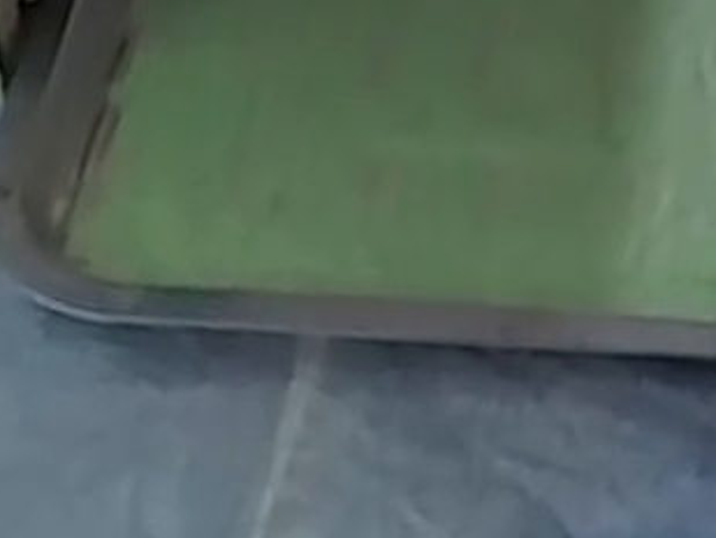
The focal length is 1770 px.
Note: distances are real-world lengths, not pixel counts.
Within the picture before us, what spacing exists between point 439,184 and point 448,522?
4.83 inches

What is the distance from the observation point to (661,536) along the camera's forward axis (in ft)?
1.325

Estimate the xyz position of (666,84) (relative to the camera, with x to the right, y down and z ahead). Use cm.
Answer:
(9.0, -5.4, 51.6)

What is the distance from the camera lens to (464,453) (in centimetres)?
42.2

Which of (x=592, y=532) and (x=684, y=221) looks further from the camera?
(x=684, y=221)

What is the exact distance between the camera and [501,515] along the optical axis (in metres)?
0.408

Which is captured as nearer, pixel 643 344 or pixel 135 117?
pixel 643 344

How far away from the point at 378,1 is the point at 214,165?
0.303ft

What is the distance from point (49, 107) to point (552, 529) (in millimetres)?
187

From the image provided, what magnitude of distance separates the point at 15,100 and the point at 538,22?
160 millimetres

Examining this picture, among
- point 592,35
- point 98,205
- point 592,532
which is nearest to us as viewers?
point 592,532

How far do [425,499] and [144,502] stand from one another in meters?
0.065

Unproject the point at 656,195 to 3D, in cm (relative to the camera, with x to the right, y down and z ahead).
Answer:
(8.3, -2.0, 48.9)

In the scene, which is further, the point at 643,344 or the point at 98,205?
the point at 98,205

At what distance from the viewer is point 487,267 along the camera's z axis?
1.580 ft

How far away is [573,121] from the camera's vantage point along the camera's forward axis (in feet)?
1.668

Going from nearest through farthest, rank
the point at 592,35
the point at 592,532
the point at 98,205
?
the point at 592,532, the point at 98,205, the point at 592,35

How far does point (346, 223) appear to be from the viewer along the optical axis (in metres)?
0.483

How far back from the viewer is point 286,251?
477 mm

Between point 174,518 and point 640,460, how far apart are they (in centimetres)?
11.2

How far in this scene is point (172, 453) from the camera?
0.423 metres

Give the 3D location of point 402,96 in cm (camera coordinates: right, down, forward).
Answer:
(1.3, -5.0, 51.2)

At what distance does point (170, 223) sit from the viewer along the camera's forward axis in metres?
0.477
